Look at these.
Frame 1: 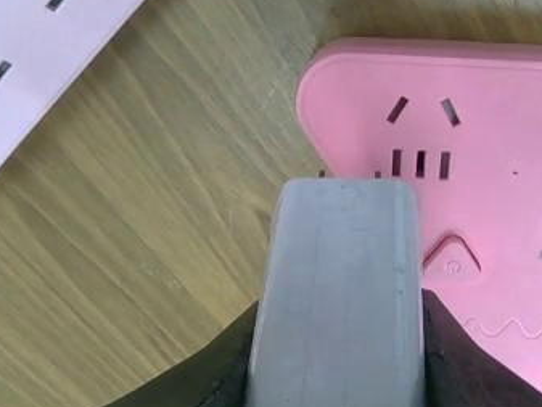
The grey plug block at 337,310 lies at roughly 10.8 cm from the camera.
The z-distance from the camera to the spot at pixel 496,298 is 18.1 cm.
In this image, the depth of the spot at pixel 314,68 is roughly 16.1 cm.
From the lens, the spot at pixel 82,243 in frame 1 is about 24.2 cm away.
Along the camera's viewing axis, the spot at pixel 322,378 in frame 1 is 9.9 cm out.
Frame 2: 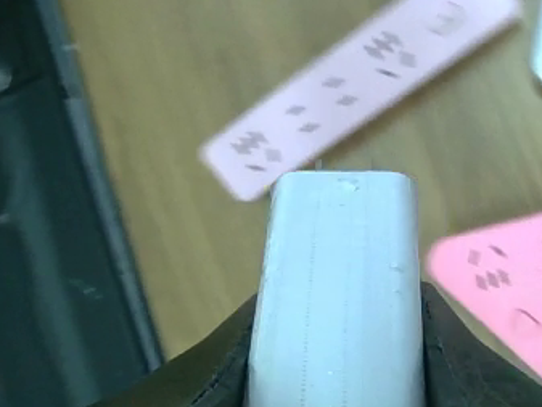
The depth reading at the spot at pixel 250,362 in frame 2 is 10.8 cm.
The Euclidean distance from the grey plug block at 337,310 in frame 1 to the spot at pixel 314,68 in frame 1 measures 7.4 cm.
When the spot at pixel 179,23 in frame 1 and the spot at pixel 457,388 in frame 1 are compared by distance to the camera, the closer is the spot at pixel 457,388 in frame 1.
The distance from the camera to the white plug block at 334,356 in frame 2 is 10.2 cm.
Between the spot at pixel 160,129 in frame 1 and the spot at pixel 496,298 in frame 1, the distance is 11.8 cm.
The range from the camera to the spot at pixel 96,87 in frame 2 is 47.4 cm.
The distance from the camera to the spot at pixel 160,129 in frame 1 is 21.1 cm.
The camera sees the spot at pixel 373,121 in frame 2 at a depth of 38.9 cm.
